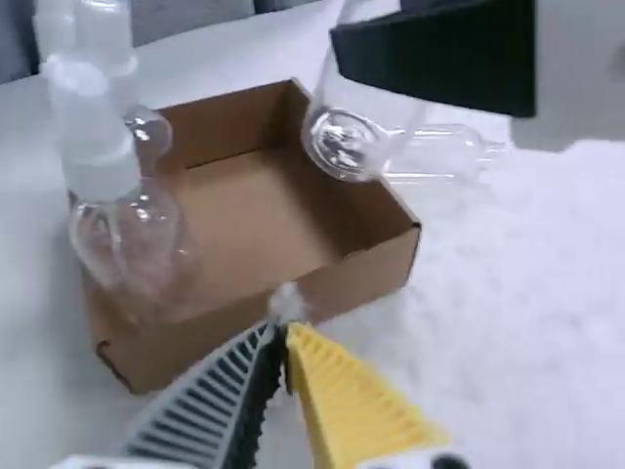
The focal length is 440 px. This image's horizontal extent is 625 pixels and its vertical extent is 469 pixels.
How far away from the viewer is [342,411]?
0.091m

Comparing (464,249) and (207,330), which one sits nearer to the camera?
(207,330)

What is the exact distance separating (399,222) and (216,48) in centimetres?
28.0

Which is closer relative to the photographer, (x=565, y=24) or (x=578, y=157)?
(x=565, y=24)

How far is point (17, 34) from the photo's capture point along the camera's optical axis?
39.6 centimetres

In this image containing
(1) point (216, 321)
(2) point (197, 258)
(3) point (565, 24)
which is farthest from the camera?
(2) point (197, 258)

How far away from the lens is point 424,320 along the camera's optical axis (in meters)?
0.230

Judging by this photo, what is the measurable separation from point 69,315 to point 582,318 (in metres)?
0.271

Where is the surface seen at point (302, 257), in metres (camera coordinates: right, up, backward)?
(-0.007, -0.012, -0.264)

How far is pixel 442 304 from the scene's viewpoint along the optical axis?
23.5 centimetres

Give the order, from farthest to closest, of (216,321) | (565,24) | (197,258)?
(197,258) > (216,321) > (565,24)

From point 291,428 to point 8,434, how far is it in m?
0.132

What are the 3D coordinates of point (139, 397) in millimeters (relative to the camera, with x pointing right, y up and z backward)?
(-83, -76, -211)

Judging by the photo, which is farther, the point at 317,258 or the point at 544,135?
the point at 317,258

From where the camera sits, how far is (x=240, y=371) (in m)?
0.102

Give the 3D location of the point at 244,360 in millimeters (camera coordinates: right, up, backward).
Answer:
(-16, -29, -105)

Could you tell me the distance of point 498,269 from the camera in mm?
247

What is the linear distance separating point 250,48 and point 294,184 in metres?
0.176

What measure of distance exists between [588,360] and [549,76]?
0.577 ft

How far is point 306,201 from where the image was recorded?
29.1 cm

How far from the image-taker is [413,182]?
0.948ft

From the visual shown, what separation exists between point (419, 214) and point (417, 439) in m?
0.202

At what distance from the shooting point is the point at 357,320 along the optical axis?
23.2 centimetres
